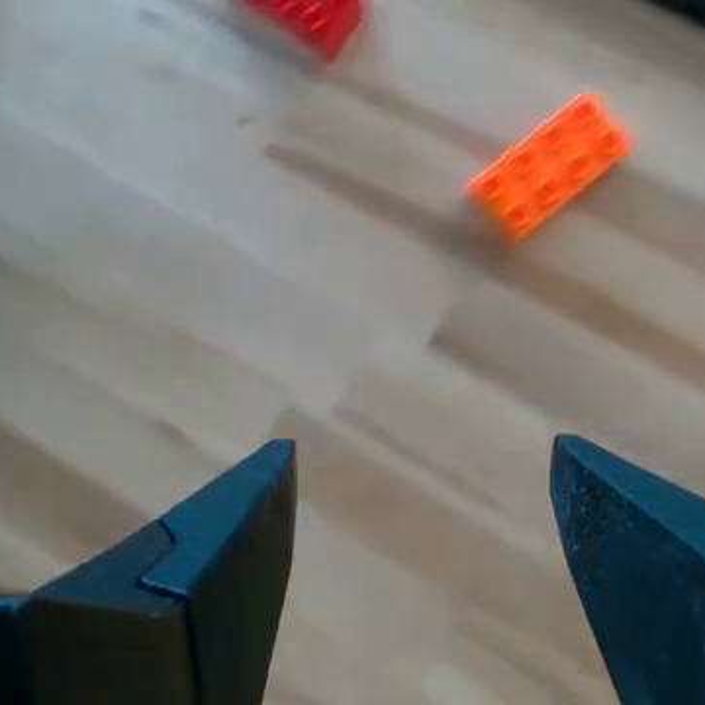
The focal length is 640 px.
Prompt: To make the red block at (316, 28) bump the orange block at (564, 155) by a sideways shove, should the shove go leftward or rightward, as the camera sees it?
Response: rightward

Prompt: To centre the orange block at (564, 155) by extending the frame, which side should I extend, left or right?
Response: right

